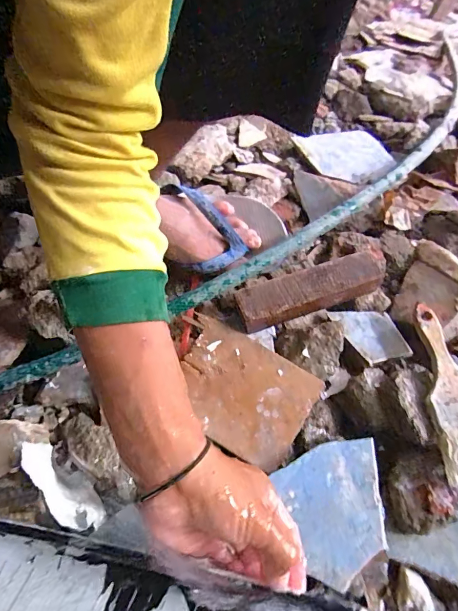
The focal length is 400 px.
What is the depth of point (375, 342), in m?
0.48
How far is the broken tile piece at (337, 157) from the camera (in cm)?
62.4
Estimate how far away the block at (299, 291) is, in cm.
48.4
